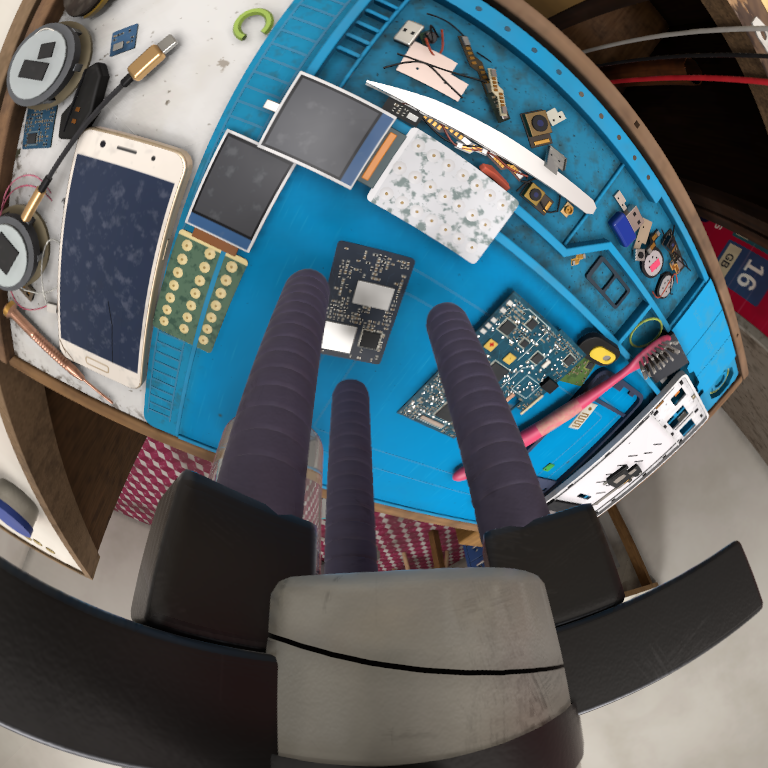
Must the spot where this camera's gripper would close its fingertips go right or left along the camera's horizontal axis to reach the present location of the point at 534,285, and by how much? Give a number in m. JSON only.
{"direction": "right", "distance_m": 0.084}

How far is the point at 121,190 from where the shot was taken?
102mm

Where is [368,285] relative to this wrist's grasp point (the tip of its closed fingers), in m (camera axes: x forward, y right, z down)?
(0.011, -0.001, -0.023)

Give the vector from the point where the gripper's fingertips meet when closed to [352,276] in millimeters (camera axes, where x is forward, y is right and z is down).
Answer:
(9, -8, -26)

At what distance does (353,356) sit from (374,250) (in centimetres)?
5.7

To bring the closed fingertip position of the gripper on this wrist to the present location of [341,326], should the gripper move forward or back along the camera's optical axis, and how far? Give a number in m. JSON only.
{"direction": "forward", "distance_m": 0.023}

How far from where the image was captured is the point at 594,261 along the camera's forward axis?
149 mm

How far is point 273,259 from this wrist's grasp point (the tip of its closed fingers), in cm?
5.5

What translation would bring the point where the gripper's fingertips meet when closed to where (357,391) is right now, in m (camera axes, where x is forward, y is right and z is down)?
(0.006, -0.005, 0.026)

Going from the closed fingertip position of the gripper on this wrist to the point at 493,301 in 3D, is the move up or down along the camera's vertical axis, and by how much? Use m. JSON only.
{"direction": "up", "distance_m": 0.019}

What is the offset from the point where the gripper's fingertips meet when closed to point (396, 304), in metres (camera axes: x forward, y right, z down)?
(0.020, 0.013, -0.016)

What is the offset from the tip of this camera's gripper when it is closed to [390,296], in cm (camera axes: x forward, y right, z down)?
(1.6, 1.0, -1.8)

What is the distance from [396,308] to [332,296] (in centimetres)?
3.1

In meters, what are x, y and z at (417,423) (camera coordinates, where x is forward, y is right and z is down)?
(0.211, 0.021, 0.025)

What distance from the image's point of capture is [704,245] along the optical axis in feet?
0.43

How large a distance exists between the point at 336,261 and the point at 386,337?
4.7 centimetres

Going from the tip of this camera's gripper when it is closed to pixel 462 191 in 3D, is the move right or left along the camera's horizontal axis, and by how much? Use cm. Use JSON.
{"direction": "right", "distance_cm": 3.9}

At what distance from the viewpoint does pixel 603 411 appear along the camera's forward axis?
224 millimetres

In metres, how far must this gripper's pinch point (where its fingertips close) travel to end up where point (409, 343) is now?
0.04

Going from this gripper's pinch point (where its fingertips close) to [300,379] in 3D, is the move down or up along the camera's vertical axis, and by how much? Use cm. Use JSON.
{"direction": "down", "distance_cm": 2.2}
